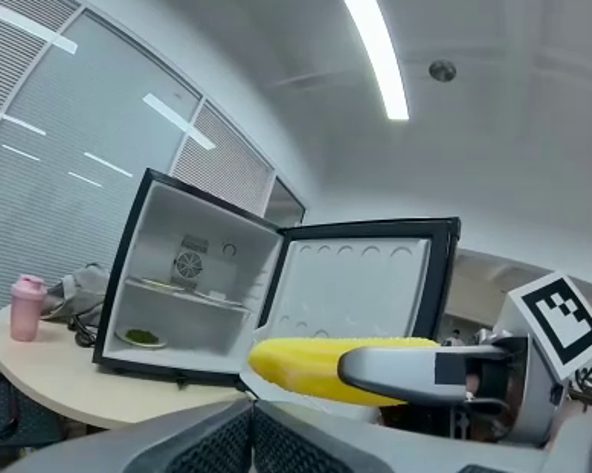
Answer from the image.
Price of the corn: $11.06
For this photo, is pixel (362,174) or pixel (241,83) closer to the camera?
Pixel (241,83)
In terms of distance from the camera, does pixel (154,373) exceed pixel (269,287)?
No
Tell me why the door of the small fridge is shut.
The fridge door isn't shut; it is wide open.
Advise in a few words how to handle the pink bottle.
Grip its sides gently, keep upright.
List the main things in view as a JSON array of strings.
["mini fridge", "corn", "pink bottle", "table", "robot gripper", "black and white marker", "ceiling light", "plate", "grey bag", "glass partition with blinds"]
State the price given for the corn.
The price given for the corn is $11.06.
Now determine: pixel (400,241) or pixel (266,119), which is farther from the camera?
Pixel (266,119)
How far off is the corn at pixel (325,363) from whoever took this picture? Answer in m.
About 0.155 m
